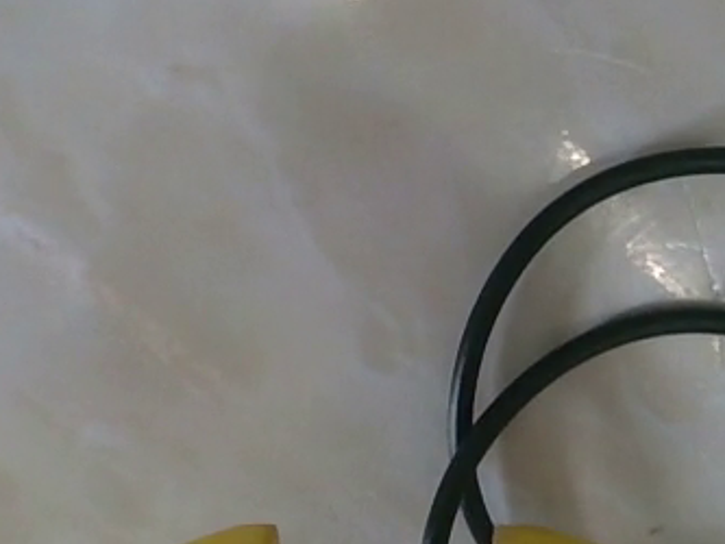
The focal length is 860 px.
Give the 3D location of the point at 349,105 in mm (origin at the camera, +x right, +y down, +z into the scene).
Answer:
(-2, -20, 104)

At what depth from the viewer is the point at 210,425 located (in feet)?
0.379

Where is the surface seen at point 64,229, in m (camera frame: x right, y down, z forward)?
(-0.038, -0.006, 0.111)

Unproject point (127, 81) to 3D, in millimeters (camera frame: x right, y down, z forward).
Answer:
(-29, -24, 106)

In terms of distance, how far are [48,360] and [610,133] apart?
0.078 meters

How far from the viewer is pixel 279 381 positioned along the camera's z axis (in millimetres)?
113

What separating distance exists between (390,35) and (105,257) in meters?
0.046

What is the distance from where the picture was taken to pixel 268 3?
10.2 cm

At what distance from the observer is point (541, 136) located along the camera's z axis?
0.337ft

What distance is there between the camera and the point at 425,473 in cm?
11.5

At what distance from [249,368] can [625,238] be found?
5.1 centimetres

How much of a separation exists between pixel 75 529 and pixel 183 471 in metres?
0.019

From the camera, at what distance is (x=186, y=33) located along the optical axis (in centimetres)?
10.4

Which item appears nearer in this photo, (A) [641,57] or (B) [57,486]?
(A) [641,57]

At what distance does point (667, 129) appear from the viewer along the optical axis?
101mm

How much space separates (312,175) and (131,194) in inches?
0.92

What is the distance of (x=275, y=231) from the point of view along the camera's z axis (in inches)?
4.27

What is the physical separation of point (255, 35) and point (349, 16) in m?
0.012

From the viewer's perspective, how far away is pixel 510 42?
0.329 ft
